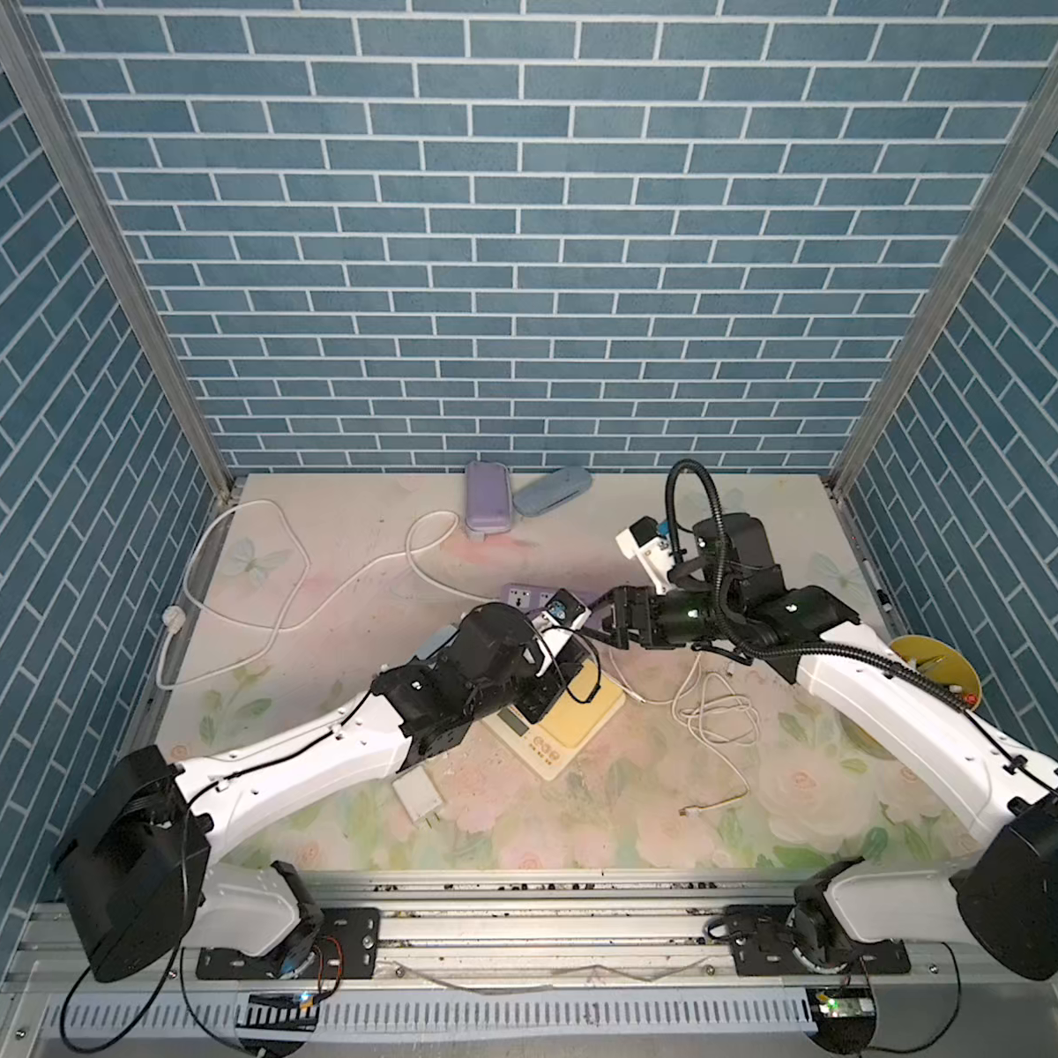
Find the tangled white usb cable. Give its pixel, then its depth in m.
(721, 715), 0.931 m
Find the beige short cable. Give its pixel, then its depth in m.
(739, 797), 0.860 m
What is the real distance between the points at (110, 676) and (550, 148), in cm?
93.5
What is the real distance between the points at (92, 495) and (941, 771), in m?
0.995
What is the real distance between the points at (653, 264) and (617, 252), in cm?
5.7
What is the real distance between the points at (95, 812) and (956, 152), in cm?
116.5
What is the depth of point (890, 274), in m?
0.959
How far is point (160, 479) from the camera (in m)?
1.065
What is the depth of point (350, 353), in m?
1.061
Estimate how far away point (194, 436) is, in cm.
116.6
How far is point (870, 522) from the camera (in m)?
1.191
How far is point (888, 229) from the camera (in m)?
0.913
